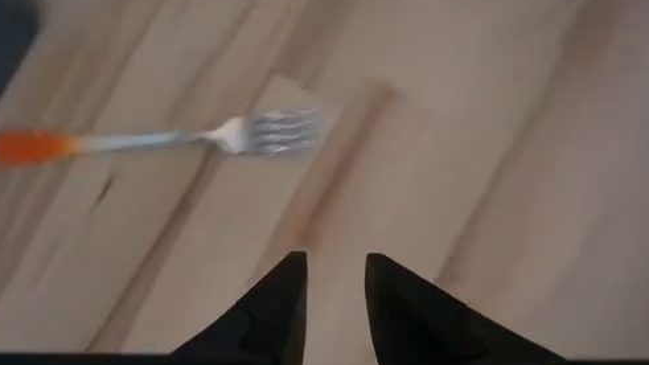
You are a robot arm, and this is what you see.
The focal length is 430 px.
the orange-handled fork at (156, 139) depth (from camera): 23 centimeters
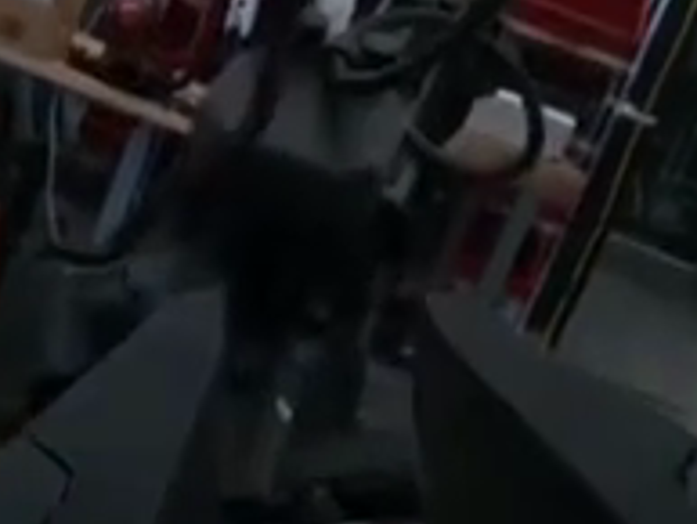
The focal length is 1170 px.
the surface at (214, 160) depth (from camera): 34 centimeters
